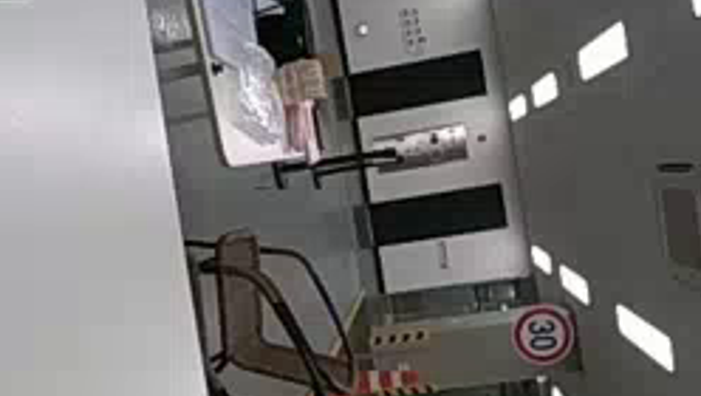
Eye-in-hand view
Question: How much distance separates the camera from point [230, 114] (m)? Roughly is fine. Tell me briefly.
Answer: Approximately 1.2m.

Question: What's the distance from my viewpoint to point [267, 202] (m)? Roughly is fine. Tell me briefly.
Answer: Roughly 4.5m.

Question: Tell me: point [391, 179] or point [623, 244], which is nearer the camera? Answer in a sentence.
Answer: Point [623, 244] is closest.

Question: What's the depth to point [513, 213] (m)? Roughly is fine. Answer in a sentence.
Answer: It's 10.3m away.

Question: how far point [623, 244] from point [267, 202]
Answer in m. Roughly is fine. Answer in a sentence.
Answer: I get 3.2m.

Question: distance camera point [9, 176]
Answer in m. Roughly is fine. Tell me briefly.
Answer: About 0.4m from the camera.

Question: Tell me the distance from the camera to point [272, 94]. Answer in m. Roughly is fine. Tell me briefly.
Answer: Depth: 1.5m.

